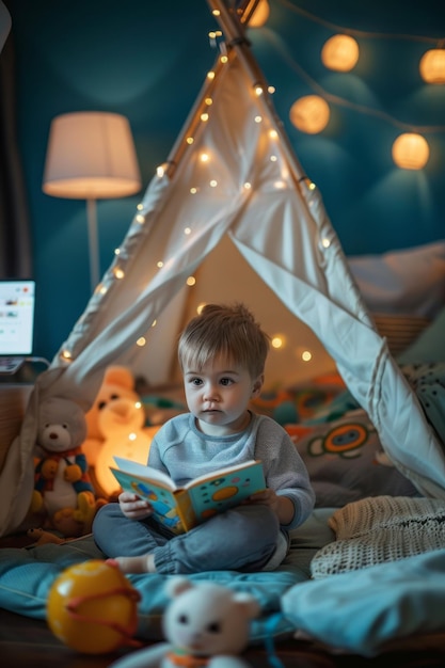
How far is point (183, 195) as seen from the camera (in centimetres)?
252

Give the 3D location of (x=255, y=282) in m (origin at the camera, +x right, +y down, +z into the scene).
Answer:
(0.12, -0.19, 3.07)

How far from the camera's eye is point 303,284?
7.69 ft

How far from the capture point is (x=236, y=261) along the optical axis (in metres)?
3.09

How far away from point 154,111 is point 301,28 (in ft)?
2.43

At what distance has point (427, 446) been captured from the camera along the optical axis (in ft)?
6.91

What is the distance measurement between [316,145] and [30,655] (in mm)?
2594

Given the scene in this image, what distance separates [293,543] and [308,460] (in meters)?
0.55

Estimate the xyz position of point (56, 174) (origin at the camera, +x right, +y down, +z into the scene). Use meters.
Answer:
(-0.66, -0.63, 3.24)

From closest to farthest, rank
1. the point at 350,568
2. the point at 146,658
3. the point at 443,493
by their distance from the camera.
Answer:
the point at 146,658 < the point at 350,568 < the point at 443,493

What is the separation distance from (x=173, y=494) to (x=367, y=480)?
0.99 m

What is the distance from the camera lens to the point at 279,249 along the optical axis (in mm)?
2449

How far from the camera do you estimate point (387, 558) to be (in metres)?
1.68

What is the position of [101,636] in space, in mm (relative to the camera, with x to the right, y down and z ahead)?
(-197, 494, 1339)

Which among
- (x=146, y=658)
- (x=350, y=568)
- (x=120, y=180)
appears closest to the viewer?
(x=146, y=658)

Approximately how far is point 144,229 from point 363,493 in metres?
1.00

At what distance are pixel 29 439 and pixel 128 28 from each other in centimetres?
219

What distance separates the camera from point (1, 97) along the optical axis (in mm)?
3604

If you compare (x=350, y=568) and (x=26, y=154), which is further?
(x=26, y=154)

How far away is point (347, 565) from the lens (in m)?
1.65

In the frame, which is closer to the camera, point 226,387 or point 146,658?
point 146,658

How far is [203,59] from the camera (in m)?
3.65
